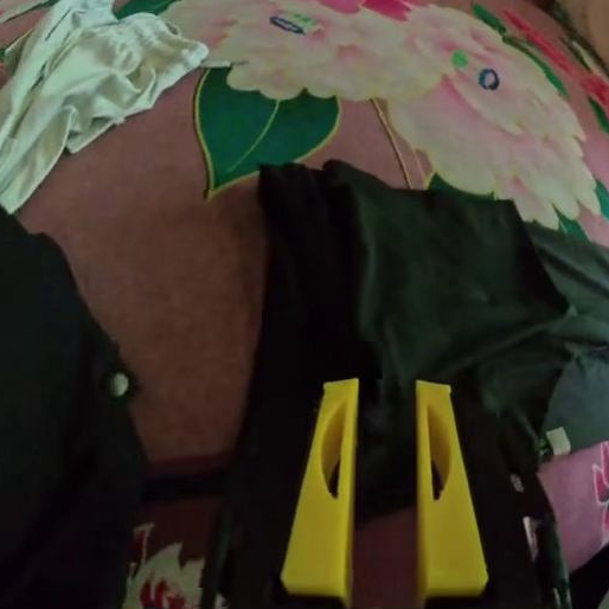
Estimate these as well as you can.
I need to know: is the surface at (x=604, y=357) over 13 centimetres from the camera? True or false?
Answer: true
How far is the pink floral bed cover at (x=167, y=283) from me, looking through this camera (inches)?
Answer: approximately 9.5 inches
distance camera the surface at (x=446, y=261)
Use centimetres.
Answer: approximately 28.5 centimetres
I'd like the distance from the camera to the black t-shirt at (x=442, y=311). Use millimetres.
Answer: approximately 264 millimetres
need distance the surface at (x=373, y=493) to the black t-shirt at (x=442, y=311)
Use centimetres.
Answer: approximately 15.8 centimetres
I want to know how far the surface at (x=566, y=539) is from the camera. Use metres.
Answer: approximately 0.209 metres
